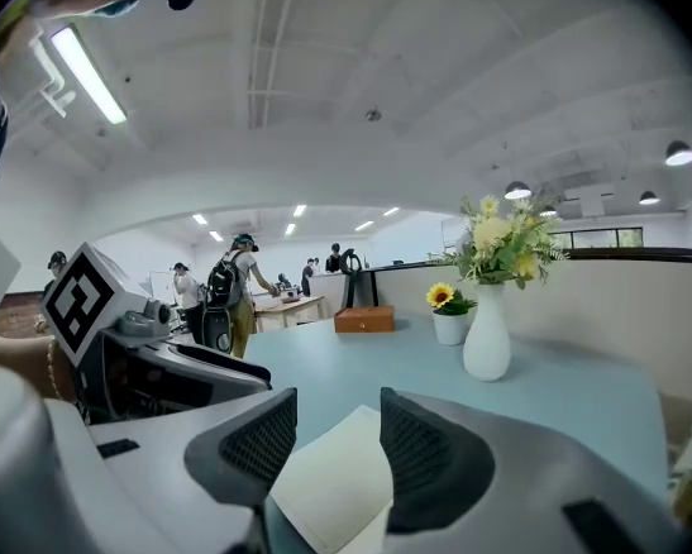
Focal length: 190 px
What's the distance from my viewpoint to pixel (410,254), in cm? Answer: About 530.1 centimetres from the camera.
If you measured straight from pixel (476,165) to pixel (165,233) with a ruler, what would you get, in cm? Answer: 782.9 centimetres
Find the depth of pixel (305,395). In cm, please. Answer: I'd estimate 35.3 centimetres.
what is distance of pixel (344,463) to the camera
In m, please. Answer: About 0.180 metres.
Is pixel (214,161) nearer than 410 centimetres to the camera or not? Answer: Yes
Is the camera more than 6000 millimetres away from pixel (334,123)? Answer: No
